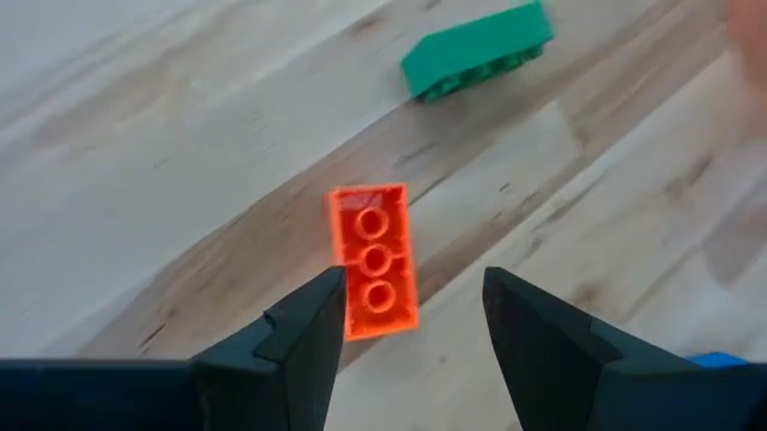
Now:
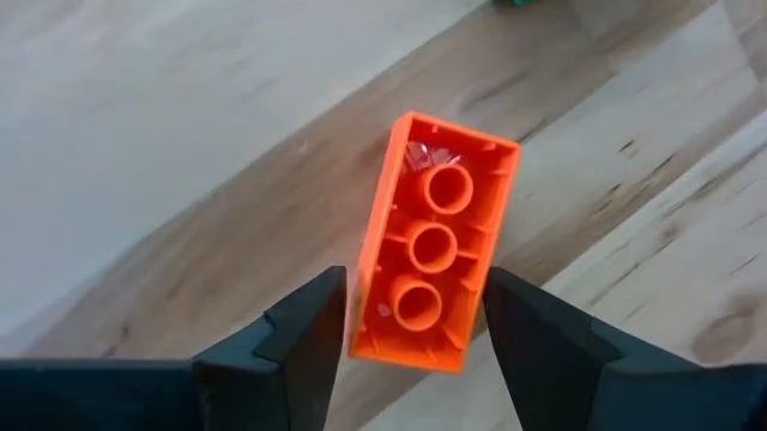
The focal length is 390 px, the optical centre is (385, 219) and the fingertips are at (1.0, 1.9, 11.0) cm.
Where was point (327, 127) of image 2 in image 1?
[307, 178]
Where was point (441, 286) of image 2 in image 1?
[390, 280]
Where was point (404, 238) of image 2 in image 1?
[357, 261]
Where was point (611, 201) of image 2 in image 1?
[497, 223]
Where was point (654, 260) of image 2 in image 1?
[528, 260]
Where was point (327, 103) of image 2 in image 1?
[307, 163]
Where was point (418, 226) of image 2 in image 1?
[363, 250]
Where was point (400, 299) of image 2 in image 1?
[367, 297]
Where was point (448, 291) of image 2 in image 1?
[396, 281]
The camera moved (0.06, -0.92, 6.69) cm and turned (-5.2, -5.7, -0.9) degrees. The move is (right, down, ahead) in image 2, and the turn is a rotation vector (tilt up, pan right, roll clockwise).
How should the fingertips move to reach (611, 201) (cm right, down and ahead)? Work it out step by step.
In image 1: (497, 223)
Lens distortion: small
Without the rotation = (497, 223) rotated by (5.2, 5.7, 0.9) degrees = (541, 189)
Shift in x = 541 − 611 = -70 px
Pixels from centre = 541 − 385 = 156 px
Depth = (focal length × move right − pixels from centre × move ahead) ÷ shift = (390 × 0.06 − 156 × 6.69) ÷ (-70) = (23.4 − 1043.64) ÷ (-70) = -1020.24 ÷ (-70) = 14.6 cm
Right of the camera = (x − centre x) × depth ÷ focal length = (611 − 385) × 14.6 ÷ 390 = 8.5 cm
Down from the camera = (y − centre y) × depth ÷ focal length = (201 − 219) × 14.6 ÷ 390 = -0.7 cm
Offset = (right, down, depth) − fingertips = (8.5, -0.7, 14.6) − (1.0, 1.9, 11.0) = (7.5, -2.6, 3.6) cm
If I closed now, would that point be between the fingertips? no
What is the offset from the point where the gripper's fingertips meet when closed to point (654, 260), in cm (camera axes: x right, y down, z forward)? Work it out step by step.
In image 1: (528, 260)
Lens distortion: small
Without the rotation = (528, 260) rotated by (5.2, 5.7, 0.9) degrees = (572, 228)
Shift in x = 572 − 654 = -82 px
Pixels from centre = 572 − 385 = 187 px
Depth = (focal length × move right − pixels from centre × move ahead) ÷ shift = (390 × 0.06 − 187 × 6.69) ÷ (-82) = (23.4 − 1251.03) ÷ (-82) = -1227.63 ÷ (-82) = 15.0 cm
Right of the camera ≈ 10.5 cm
Down from the camera ≈ 1.6 cm
Offset = (right, down, depth) − fingertips = (10.5, 1.6, 15.0) − (1.0, 1.9, 11.0) = (9.5, -0.3, 4.0) cm
If I closed now, would that point be between the fingertips? no
